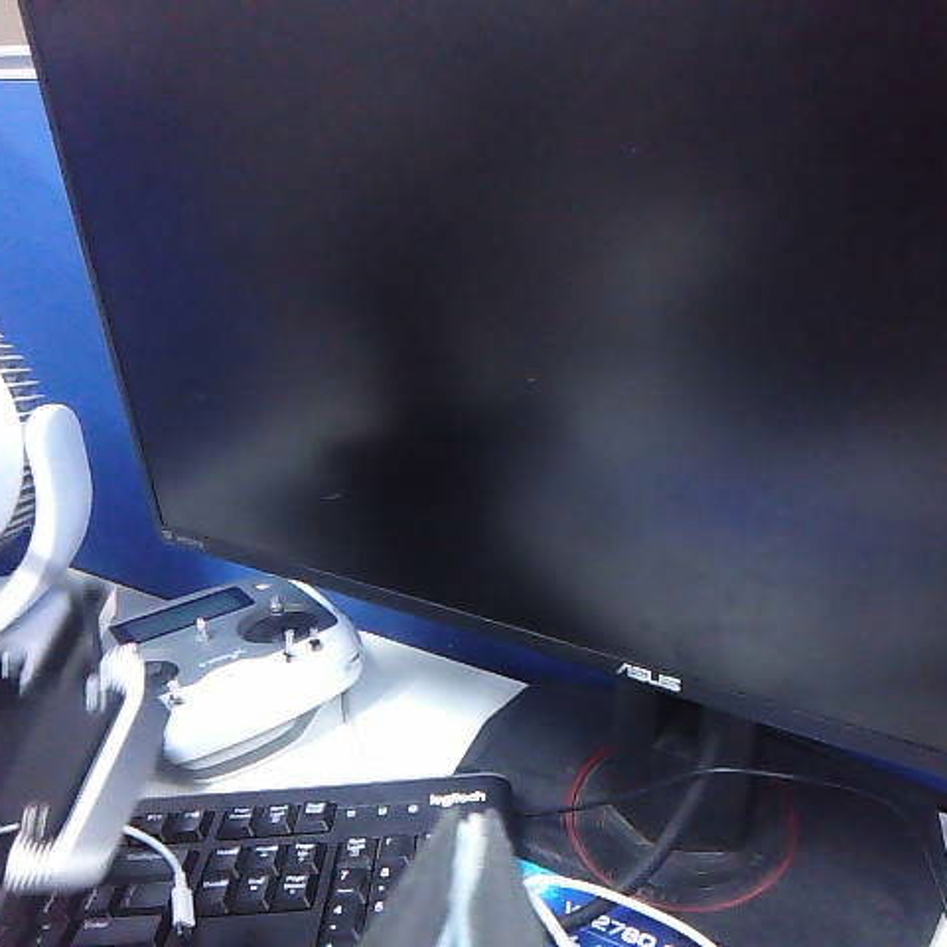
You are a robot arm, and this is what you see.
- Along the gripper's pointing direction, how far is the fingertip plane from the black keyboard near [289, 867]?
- 0.203 metres.
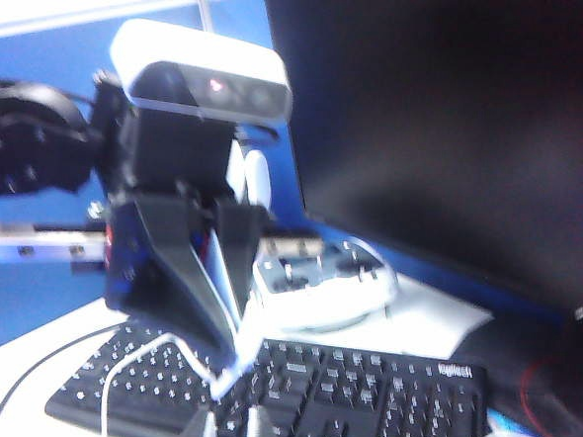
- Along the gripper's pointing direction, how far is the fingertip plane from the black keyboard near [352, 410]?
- 0.200 metres.
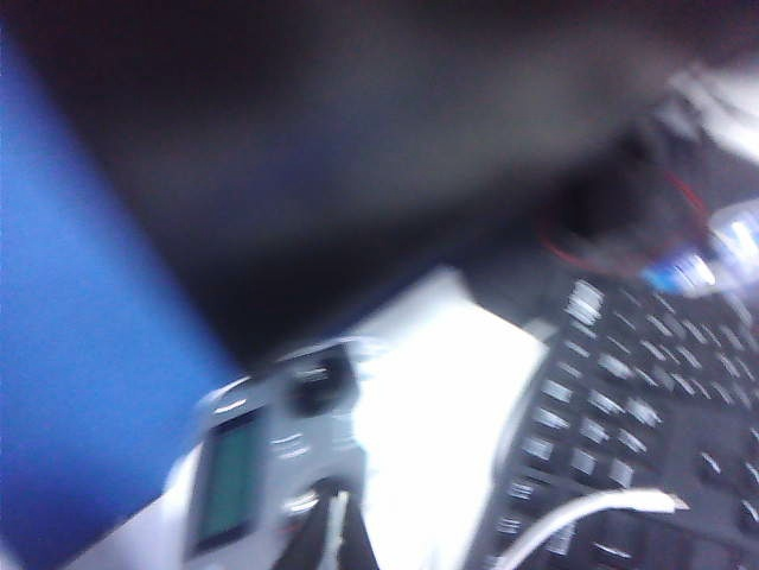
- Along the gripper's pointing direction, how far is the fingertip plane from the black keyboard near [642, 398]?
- 0.163 metres.
